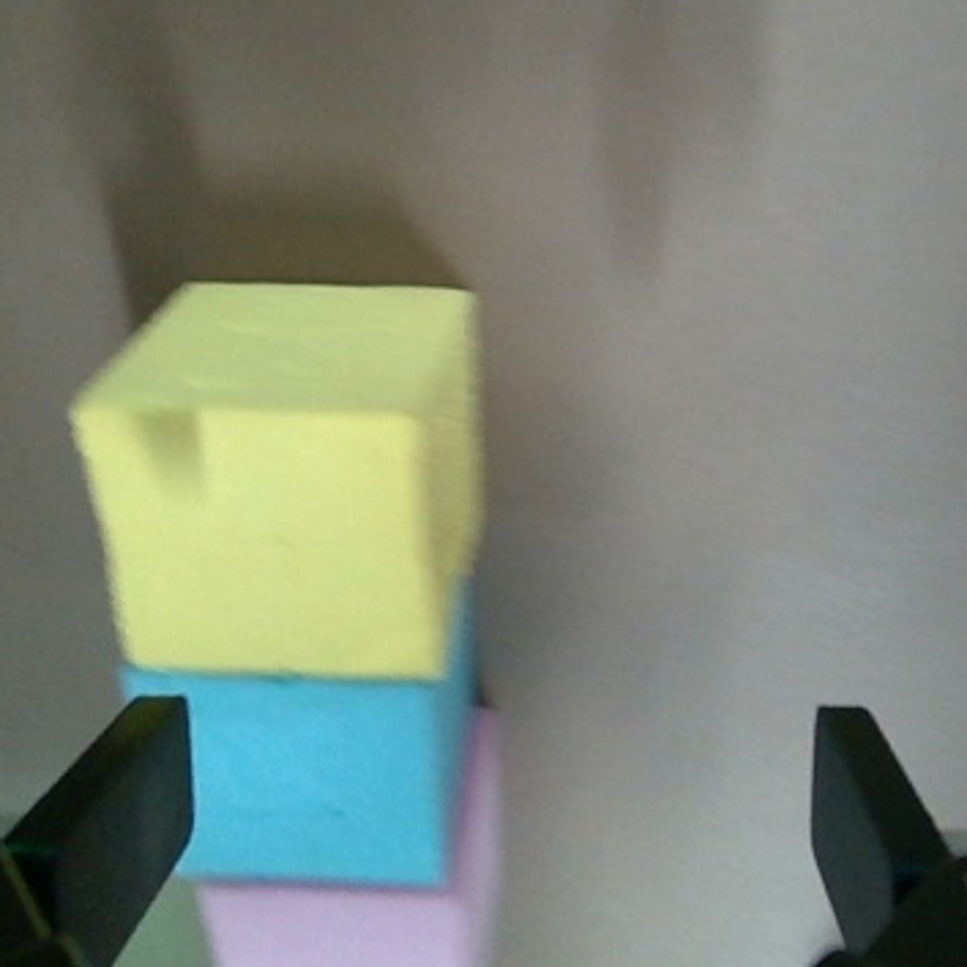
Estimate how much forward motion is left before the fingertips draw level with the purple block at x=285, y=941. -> roughly 2.7 in
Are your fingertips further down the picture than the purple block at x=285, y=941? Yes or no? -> no
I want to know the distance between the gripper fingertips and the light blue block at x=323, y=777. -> roughly 2.8 in
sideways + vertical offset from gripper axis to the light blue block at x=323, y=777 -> 1.6 in left / 1.1 in down
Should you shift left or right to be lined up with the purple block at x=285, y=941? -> left
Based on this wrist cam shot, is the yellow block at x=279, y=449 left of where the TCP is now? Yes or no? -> yes
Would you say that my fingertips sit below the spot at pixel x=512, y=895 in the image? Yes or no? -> no
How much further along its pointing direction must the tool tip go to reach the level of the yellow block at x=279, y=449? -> roughly 0.9 in
